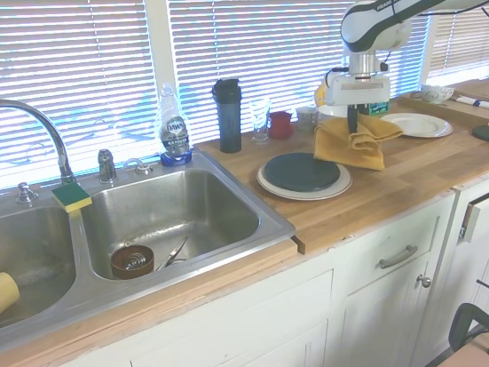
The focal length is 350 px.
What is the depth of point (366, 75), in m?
0.915
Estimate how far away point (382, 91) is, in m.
0.958
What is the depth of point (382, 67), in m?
0.925
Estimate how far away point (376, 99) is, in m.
0.955
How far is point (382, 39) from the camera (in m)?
0.789
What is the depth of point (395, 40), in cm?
81.2
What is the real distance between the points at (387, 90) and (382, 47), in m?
0.175
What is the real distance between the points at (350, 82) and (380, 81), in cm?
9.8
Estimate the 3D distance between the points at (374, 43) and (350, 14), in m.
0.084
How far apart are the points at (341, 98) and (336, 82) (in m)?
0.043
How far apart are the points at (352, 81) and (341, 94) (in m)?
0.049
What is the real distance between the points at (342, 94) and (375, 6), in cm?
23.3
